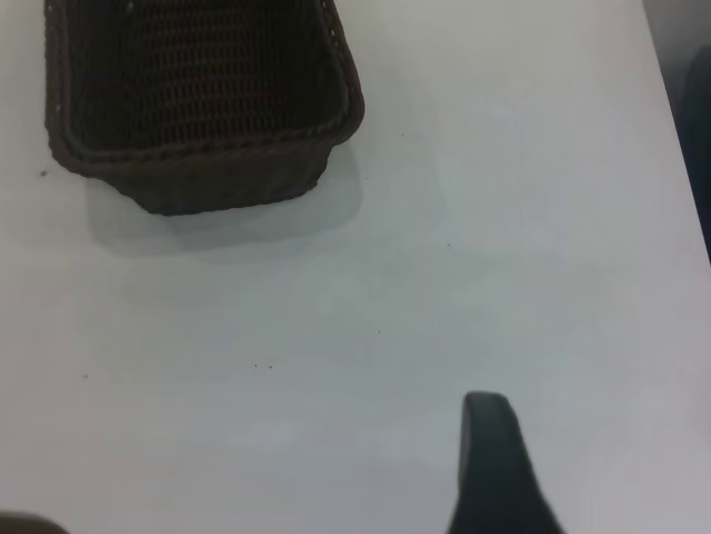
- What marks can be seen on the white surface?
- There are a few tiny dark specks scattered across it.
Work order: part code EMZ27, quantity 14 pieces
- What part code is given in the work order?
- The part code is EMZ27.
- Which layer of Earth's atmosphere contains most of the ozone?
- The stratosphere
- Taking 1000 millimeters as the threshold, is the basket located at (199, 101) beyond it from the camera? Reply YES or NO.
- NO.
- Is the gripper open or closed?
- It appears to be open, since nothing is pressed against the dark finger that can be seen.
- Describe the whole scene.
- A dark, empty-looking basket sits on a white surface near the top left. A dark gripper finger reaches in from the bottom, and part of a brown rounded shape shows in the bottom left corner. Something dark is visible past the surface's edge on the right.
